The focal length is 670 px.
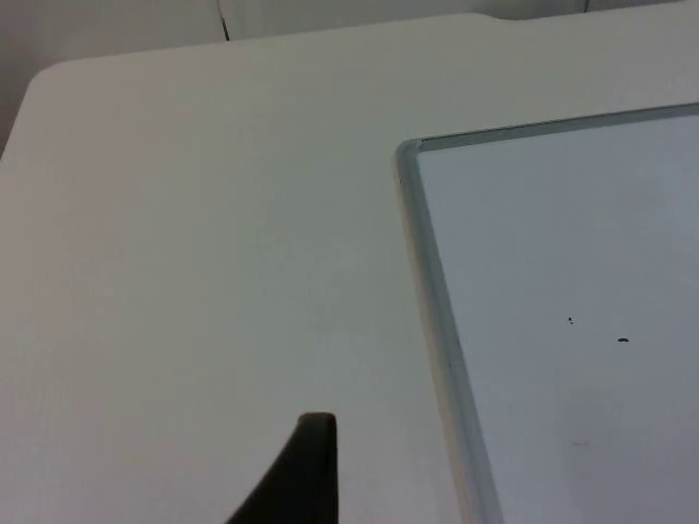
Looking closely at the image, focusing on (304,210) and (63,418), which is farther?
(304,210)

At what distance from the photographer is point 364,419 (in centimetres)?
42.3

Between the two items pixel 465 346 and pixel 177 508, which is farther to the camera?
pixel 465 346

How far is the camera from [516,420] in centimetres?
41.3

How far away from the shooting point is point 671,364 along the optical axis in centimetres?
43.0

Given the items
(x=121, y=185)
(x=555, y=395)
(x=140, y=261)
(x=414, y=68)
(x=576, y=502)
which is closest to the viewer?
(x=576, y=502)

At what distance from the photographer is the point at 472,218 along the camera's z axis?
527 mm

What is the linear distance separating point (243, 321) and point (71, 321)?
12.7 centimetres

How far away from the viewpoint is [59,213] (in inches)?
22.34

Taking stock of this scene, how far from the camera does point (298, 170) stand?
58.1cm

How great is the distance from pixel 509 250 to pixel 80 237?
341 millimetres

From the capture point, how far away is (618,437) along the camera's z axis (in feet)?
1.317

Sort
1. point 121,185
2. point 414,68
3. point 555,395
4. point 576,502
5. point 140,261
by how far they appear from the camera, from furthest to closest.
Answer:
1. point 414,68
2. point 121,185
3. point 140,261
4. point 555,395
5. point 576,502

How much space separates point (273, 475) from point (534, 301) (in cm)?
40.0

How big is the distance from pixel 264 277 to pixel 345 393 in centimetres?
11.9

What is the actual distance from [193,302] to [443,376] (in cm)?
19.1

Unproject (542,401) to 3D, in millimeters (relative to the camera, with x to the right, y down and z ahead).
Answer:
(118, 80, 421)

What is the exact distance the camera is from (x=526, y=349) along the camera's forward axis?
445 mm

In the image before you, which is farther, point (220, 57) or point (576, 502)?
point (220, 57)

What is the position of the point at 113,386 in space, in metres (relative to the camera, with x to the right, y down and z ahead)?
(-0.161, 0.076, 0.452)

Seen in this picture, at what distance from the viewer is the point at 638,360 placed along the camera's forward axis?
17.04 inches

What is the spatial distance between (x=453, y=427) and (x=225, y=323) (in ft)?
0.581

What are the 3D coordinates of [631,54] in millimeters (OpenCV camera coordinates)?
(268, -212, 653)
